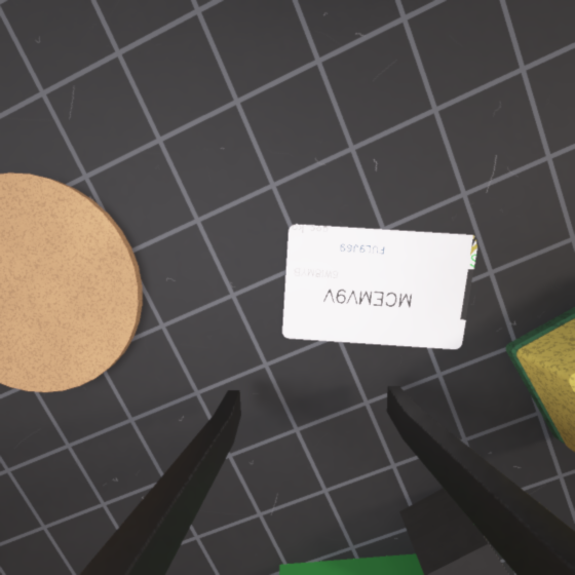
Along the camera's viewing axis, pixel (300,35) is 12 cm out.
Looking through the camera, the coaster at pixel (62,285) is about 14 cm away.
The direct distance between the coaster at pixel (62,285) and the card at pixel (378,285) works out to 15 cm.
